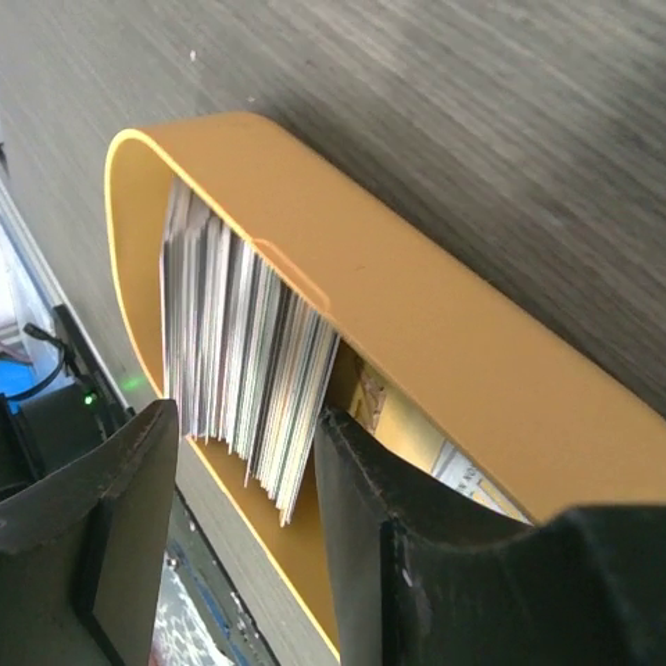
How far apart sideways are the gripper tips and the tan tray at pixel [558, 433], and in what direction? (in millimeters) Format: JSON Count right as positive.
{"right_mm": 52}
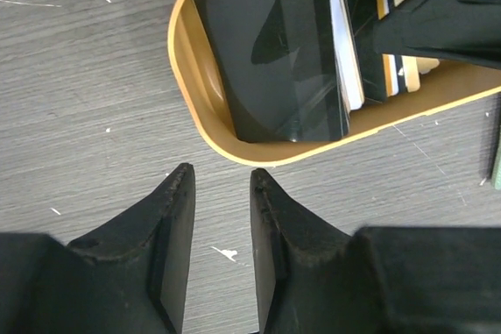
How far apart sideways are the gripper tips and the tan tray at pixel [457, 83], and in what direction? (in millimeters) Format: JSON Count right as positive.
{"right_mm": 120}
